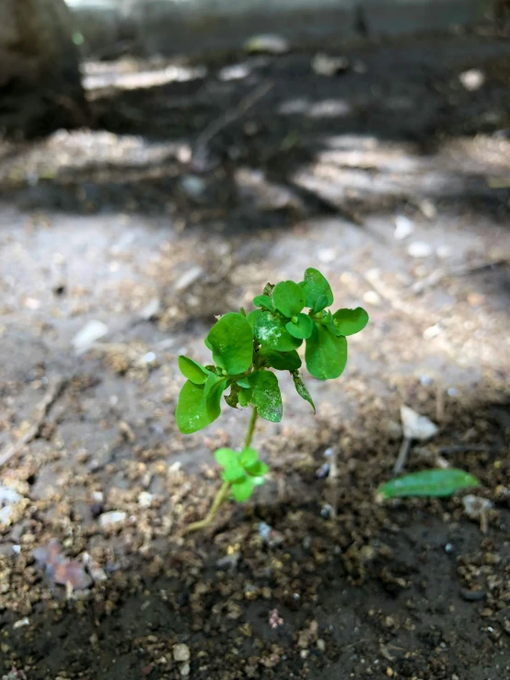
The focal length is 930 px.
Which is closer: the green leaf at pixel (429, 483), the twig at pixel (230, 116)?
the green leaf
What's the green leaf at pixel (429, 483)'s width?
0.8 cm
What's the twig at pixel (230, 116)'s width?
0.7 cm
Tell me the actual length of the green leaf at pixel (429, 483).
3.3 cm
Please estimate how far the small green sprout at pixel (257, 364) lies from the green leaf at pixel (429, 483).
9.7 cm
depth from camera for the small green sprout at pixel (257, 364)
24.7 cm
